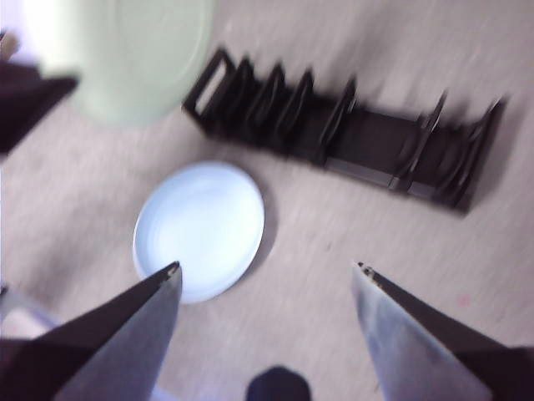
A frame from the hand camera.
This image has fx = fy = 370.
Sideways and up-down adjustment to point the claw at the green plate located at (126, 50)?
Options: left by 12.6 cm, down by 7.4 cm | left by 12.6 cm, up by 7.4 cm | right by 12.6 cm, down by 7.4 cm | right by 12.6 cm, up by 7.4 cm
-> left by 12.6 cm, up by 7.4 cm
gripper pushed 30 cm where it points... still short of the rack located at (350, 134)?
Options: No | Yes
-> Yes
Would lining up on the blue plate located at (201, 228) mean heading right?
Options: No | Yes
-> No
The rack sits on which side of the fingers, left or right?
Options: right | left
-> right
If the hand keeps moving straight where it points, how far until the fingertips are level with the blue plate located at (201, 228)?
Options: 23.4 cm | 38.0 cm
-> 38.0 cm
Along the gripper's pointing direction, would the green plate located at (126, 50) lie beyond a 16 cm advance?
Options: Yes | No
-> Yes
